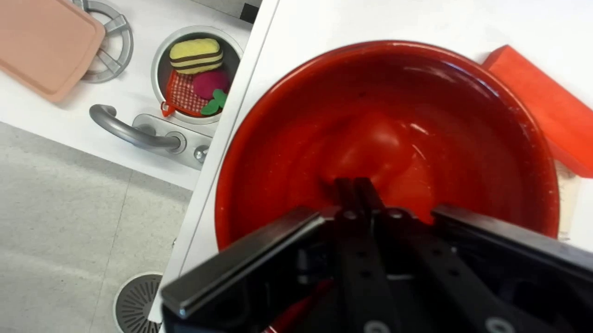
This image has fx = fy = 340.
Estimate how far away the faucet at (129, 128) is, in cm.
48.3
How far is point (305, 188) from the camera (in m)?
0.194
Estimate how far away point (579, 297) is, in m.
0.087
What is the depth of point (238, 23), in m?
0.588
